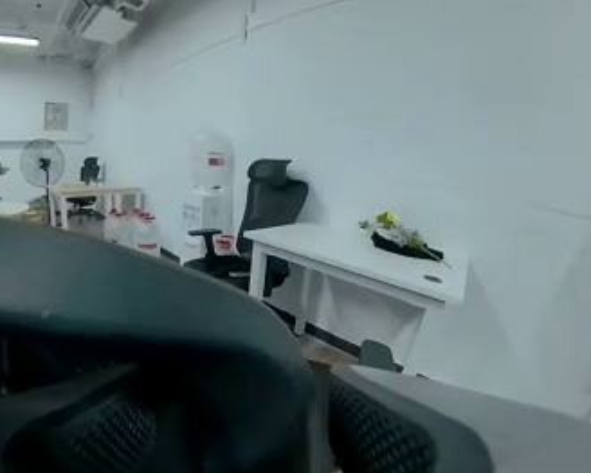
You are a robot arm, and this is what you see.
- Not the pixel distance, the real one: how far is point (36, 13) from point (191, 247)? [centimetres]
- 499.4 centimetres
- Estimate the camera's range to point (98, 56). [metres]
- 4.322 metres
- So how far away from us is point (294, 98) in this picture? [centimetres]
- 187.8 centimetres
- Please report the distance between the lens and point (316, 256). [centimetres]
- 118.2 centimetres
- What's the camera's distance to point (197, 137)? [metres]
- 2.163 metres
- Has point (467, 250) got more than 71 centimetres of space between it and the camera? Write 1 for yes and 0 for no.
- 1
